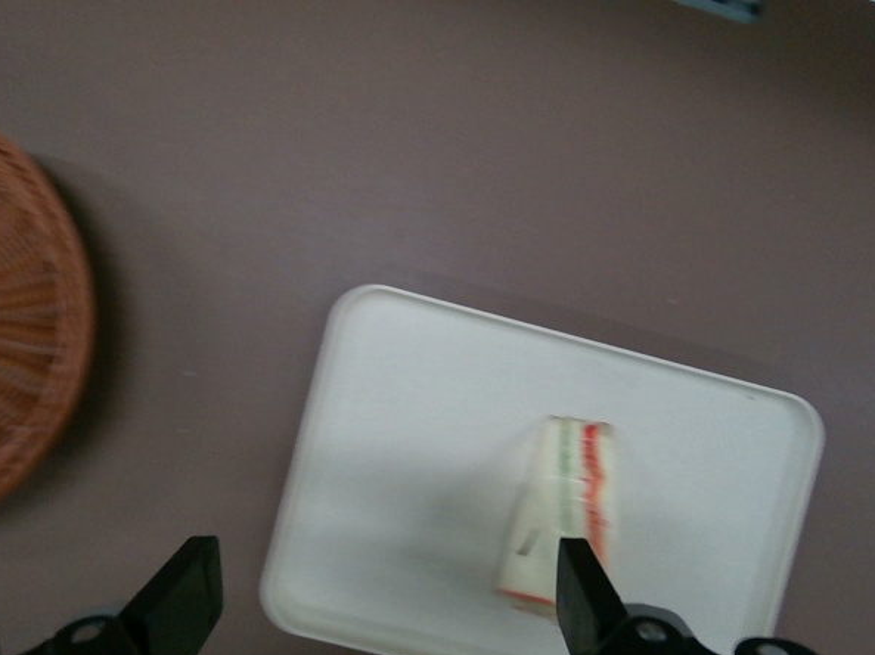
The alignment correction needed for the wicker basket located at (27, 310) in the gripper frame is 11 inches left and 2 inches up.
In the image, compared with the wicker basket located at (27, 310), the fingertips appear lower.
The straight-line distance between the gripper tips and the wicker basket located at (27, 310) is 15 inches.
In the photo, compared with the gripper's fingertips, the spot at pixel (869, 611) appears lower.
